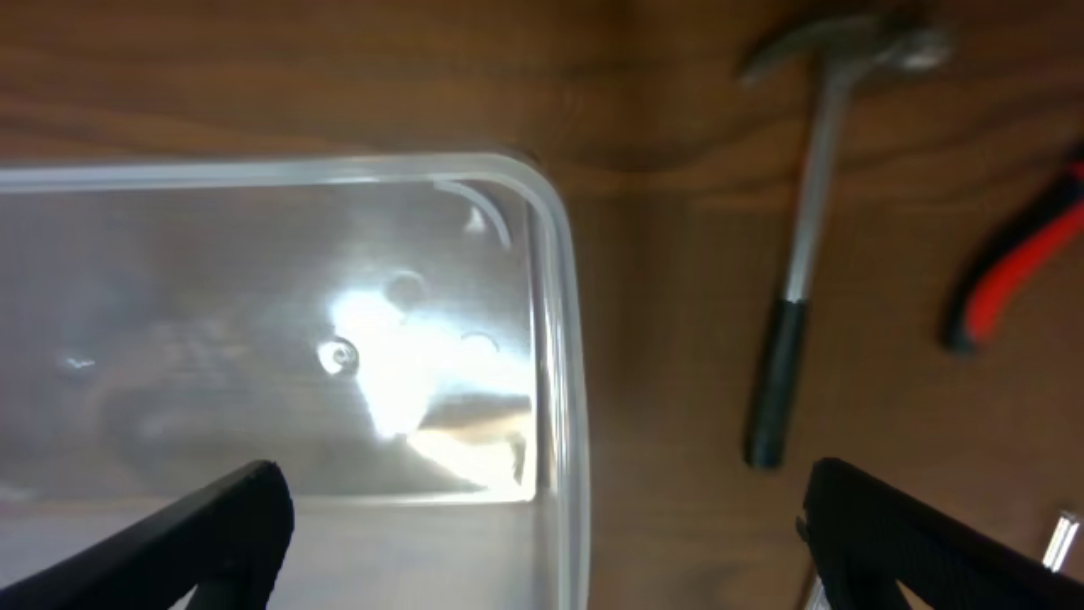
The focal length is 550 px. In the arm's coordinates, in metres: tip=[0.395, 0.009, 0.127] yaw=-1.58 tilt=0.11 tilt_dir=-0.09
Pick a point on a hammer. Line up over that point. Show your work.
Hammer: pixel (868, 41)
Going straight down, the gripper lands at: (536, 279)
Gap right in the image: about 0.111 m
Gap up in the image: about 0.089 m
Image right, in the arm's axes = (cos(yaw), sin(yaw)) = (cos(-1.58), sin(-1.58)) = (-0.009, -1.000)
Image up, in the arm's axes = (-sin(yaw), cos(yaw)) = (1.000, -0.009)
Move = gap right * image right + gap up * image up = 0.111 * (-0.009, -1.000) + 0.089 * (1.000, -0.009) = (0.088, -0.112) m
Target = tip + move = (0.395, 0.009) + (0.088, -0.112) = (0.483, -0.103) m
Length of the move = sqrt(0.088^2 + (-0.112)^2) = 0.142 m
Lined up to begin with (within 0.02 m)? 0.142 >= 0.02, so no
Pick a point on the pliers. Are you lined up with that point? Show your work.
Pliers: pixel (1044, 229)
Going straight down, the gripper lands at: (536, 279)
Gap right in the image: about 0.192 m
Gap up in the image: about 0.026 m
Image right, in the arm's axes = (cos(yaw), sin(yaw)) = (cos(-1.58), sin(-1.58)) = (-0.009, -1.000)
Image up, in the arm's axes = (-sin(yaw), cos(yaw)) = (1.000, -0.009)
Move = gap right * image right + gap up * image up = 0.192 * (-0.009, -1.000) + 0.026 * (1.000, -0.009) = (0.024, -0.192) m
Target = tip + move = (0.395, 0.009) + (0.024, -0.192) = (0.419, -0.183) m
Length of the move = sqrt(0.024^2 + (-0.192)^2) = 0.193 m
Lined up (within 0.02 m)? 0.193 >= 0.02, so no
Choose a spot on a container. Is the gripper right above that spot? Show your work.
Container: pixel (307, 314)
Going straight down, the gripper lands at: (536, 279)
Gap right in the image: about -0.098 m
Gap up in the image: about -0.016 m
Image right, in the arm's axes = (cos(yaw), sin(yaw)) = (cos(-1.58), sin(-1.58)) = (-0.009, -1.000)
Image up, in the arm's axes = (-sin(yaw), cos(yaw)) = (1.000, -0.009)
Move = gap right * image right + gap up * image up = -0.098 * (-0.009, -1.000) + (-0.016) * (1.000, -0.009) = (-0.015, 0.098) m
Target = tip + move = (0.395, 0.009) + (-0.015, 0.098) = (0.380, 0.107) m
Length of the move = sqrt((-0.015)^2 + 0.098^2) = 0.099 m
Lined up (within 0.02 m)? 0.099 >= 0.02, so no
